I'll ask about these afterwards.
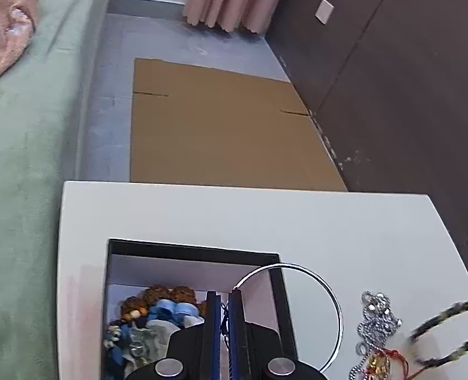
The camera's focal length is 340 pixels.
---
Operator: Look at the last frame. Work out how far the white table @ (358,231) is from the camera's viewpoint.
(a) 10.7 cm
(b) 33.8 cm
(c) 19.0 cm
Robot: (b)
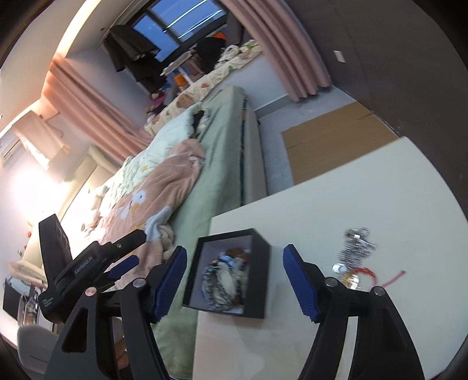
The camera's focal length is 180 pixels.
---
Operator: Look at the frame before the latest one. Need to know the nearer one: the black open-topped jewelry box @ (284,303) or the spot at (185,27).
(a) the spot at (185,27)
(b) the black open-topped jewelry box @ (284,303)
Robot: (b)
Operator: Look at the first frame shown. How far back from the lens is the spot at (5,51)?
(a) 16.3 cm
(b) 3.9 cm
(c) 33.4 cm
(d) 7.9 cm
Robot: (c)
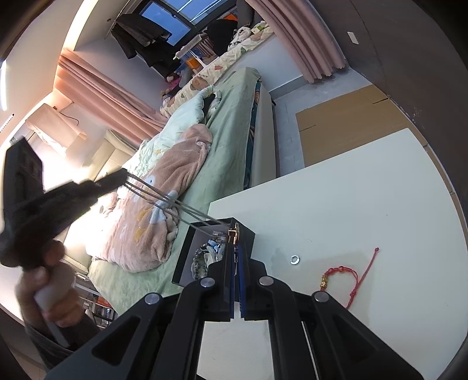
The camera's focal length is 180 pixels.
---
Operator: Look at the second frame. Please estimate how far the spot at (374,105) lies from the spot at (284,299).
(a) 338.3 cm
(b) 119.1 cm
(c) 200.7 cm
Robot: (b)
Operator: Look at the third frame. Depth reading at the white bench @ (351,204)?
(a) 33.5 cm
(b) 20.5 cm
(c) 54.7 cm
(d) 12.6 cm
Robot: (b)
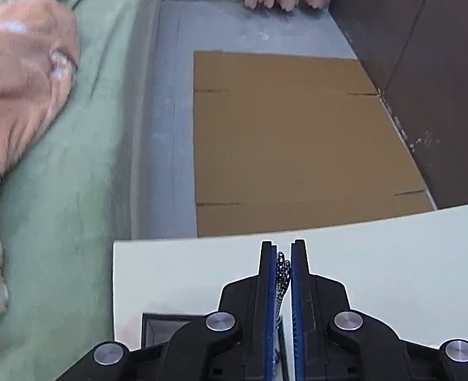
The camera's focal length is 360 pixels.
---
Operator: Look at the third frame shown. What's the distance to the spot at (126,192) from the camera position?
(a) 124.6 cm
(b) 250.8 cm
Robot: (a)
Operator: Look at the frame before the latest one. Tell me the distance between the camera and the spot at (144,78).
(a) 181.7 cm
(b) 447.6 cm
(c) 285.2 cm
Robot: (a)
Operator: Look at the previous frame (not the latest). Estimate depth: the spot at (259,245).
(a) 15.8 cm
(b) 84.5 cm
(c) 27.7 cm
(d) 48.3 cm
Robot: (c)
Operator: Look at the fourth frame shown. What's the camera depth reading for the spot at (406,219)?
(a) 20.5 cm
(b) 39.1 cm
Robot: (b)
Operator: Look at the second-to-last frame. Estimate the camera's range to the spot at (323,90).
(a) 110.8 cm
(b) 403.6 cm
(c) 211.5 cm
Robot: (a)
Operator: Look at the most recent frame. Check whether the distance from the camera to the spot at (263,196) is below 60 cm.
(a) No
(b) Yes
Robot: (a)
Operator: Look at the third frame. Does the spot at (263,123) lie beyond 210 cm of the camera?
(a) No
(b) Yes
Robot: (a)
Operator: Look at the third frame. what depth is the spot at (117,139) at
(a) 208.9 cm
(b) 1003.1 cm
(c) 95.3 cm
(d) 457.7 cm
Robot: (a)
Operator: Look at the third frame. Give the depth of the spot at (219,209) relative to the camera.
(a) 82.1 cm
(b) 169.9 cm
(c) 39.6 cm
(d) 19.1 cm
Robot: (c)
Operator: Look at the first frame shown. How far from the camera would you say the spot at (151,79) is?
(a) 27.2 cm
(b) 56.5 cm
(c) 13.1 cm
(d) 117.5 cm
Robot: (d)
